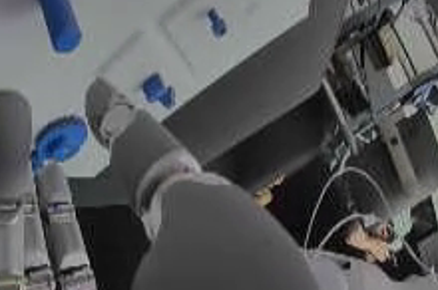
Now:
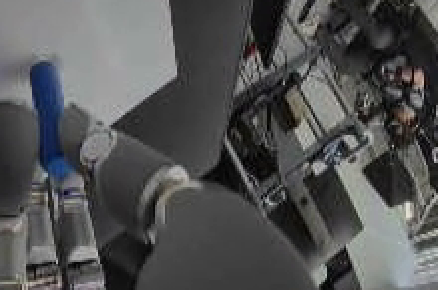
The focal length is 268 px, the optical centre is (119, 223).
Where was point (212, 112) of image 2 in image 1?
[323, 46]
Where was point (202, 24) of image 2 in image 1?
out of view
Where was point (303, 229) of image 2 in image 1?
[392, 170]
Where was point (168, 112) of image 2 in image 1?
[295, 42]
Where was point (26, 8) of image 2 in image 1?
out of view
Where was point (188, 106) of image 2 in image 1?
[308, 38]
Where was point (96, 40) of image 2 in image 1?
out of view
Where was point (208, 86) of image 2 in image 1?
[324, 24]
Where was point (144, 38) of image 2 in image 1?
out of view
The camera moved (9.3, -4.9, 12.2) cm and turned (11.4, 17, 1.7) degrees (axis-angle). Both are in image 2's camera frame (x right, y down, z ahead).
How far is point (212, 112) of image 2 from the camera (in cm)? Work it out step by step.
Match in image 1: (323, 46)
Lens distortion: too large to triangulate
Depth ≈ 34.8 cm
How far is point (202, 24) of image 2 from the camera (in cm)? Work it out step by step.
Match in image 1: out of view, so can't triangulate
Depth ≈ 19.1 cm
